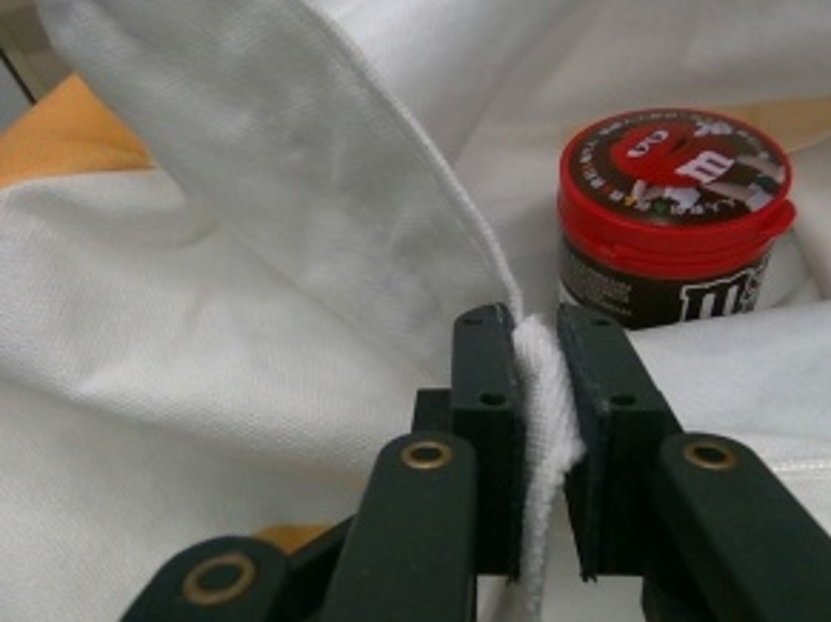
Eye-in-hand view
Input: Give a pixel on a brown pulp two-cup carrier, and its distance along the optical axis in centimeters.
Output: Not found
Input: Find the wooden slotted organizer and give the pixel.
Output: No wooden slotted organizer in view
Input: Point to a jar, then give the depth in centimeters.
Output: (675, 218), 16.0 centimetres
